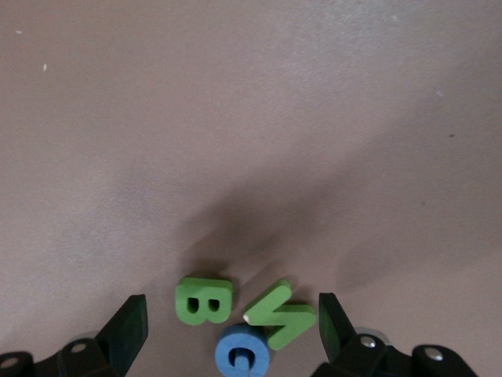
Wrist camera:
How much jaw opening does the green letter at (202, 298) require?

0.032 meters

